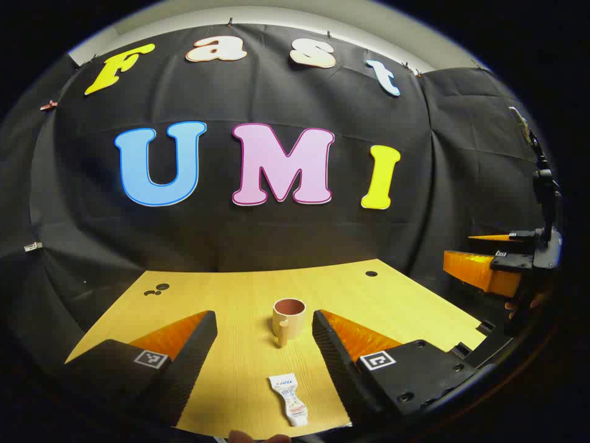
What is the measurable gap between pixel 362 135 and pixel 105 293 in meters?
1.212

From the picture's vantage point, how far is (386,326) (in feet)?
1.425

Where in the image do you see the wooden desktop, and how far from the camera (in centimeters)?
(237, 295), 56.6 centimeters

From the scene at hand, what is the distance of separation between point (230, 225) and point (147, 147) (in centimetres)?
42.3

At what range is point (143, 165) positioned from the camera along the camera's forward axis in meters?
0.472

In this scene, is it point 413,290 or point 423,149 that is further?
point 423,149

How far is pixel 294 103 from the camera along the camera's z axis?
0.561 m

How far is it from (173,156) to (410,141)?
3.160 ft

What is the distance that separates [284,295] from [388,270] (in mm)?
490

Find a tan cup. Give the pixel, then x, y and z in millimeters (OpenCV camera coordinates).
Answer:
(288, 318), at (-7, 230, 369)

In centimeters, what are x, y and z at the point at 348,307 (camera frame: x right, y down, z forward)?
(17.2, 29.3, 53.2)

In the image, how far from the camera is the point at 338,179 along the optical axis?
69.9cm

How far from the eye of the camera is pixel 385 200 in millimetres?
786

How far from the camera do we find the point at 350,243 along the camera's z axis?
814 mm

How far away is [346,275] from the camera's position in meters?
0.742

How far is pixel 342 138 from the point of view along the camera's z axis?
65.1 centimetres

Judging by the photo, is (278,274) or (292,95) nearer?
(292,95)

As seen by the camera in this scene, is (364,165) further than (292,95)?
Yes

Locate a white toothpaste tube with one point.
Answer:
[291,399]

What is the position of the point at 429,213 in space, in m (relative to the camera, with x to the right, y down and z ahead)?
(0.723, -0.052, 0.875)
